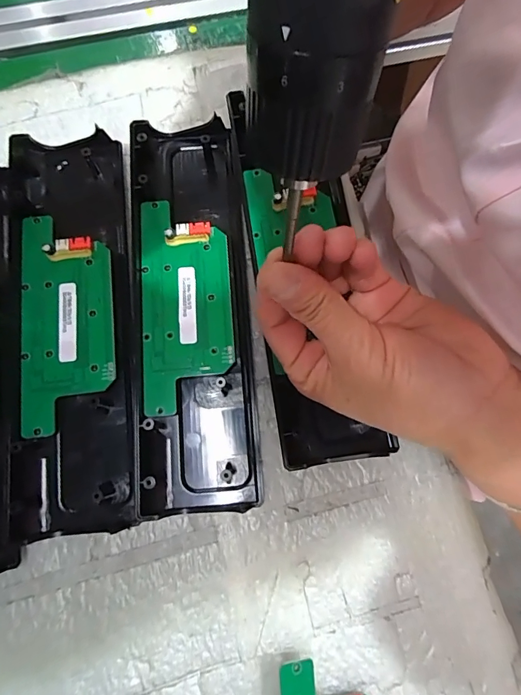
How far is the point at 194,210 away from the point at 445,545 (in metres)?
0.26

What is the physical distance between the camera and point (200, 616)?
223 millimetres

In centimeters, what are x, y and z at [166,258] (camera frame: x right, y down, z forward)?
(-6.0, -5.6, 26.1)

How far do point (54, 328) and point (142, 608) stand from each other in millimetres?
167

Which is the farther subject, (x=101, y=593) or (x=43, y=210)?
(x=43, y=210)

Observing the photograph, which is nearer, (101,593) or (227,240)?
(101,593)

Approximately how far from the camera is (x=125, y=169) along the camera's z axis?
0.938 feet

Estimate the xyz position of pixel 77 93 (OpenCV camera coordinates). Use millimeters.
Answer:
(-134, -186, 300)

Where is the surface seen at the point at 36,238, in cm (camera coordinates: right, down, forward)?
(-14.2, -6.9, 26.1)

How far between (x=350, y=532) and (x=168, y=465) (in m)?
0.11

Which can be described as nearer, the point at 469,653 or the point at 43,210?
the point at 469,653

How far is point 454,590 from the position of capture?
0.754 feet

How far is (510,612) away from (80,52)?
1311 mm

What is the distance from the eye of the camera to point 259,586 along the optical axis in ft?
0.75

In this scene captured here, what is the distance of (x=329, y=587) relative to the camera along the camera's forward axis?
0.23 metres

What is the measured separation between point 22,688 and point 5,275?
234 mm

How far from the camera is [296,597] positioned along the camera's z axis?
0.23 m

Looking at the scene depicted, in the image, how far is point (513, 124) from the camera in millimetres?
150

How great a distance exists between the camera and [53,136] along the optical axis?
289 mm

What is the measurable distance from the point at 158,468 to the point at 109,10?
35.4 centimetres

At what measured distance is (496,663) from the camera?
0.729 ft
